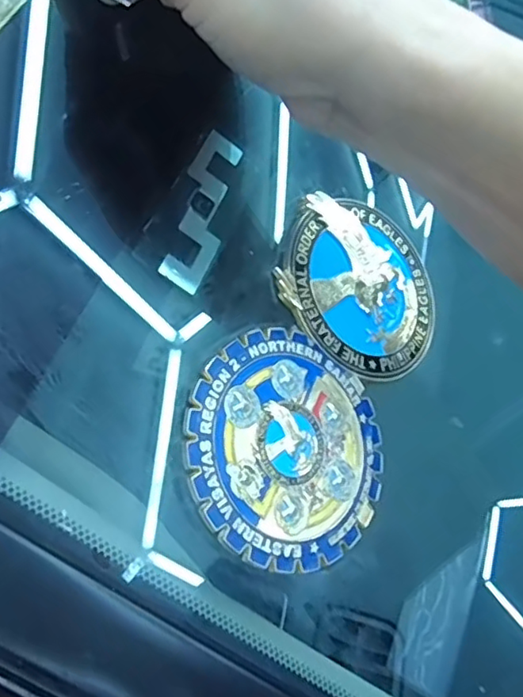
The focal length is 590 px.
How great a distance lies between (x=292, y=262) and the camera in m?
0.209

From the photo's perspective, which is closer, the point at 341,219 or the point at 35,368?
the point at 35,368

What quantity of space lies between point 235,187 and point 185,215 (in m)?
0.026

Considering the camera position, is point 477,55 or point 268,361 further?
point 268,361

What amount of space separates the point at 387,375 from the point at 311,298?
0.041 meters

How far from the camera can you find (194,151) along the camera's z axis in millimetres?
204

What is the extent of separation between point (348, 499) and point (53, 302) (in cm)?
11.2

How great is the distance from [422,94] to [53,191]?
0.106m

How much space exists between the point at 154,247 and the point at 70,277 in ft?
0.101

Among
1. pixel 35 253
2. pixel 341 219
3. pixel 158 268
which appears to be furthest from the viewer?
pixel 341 219

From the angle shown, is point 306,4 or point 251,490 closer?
point 306,4

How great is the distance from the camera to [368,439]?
210 millimetres

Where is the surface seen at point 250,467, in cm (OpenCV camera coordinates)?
(-0.3, 3.6, 18.1)

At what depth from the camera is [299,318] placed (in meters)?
0.206

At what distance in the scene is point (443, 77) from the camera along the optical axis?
142mm

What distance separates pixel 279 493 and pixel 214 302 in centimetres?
6.3

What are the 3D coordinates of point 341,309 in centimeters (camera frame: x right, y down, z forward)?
(2.9, -1.4, 21.7)

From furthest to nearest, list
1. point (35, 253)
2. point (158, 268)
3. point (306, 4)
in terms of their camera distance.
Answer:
1. point (158, 268)
2. point (35, 253)
3. point (306, 4)

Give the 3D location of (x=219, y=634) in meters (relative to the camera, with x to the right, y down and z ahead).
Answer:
(-0.012, 0.080, 0.171)

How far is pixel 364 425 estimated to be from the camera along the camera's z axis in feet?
0.687

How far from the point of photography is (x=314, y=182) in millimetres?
229

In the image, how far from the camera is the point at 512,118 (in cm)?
14.7

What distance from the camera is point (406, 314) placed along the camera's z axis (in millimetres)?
236
